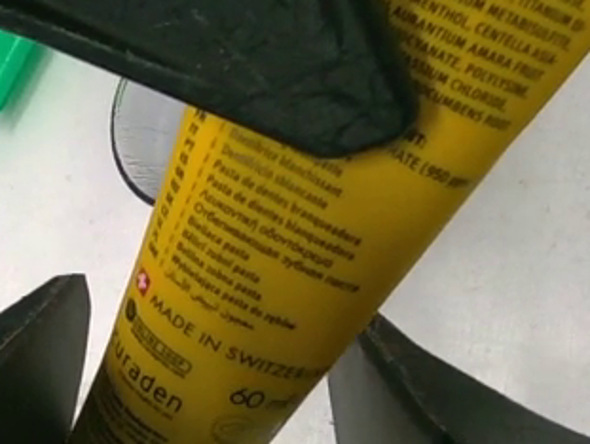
Q1. Which is closer to the camera if you compare the spot at (312, 287) and the spot at (346, 439)?
A1. The spot at (312, 287).

Q2. If I'm looking through this camera, how far away is the spot at (532, 88)?
A2. Approximately 0.08 meters.

Q3. In this image, which is closer: the spot at (327, 243) or the spot at (120, 205)?
A3. The spot at (327, 243).

Q4. i need the depth for the spot at (350, 29)
A4. Approximately 0.07 meters.

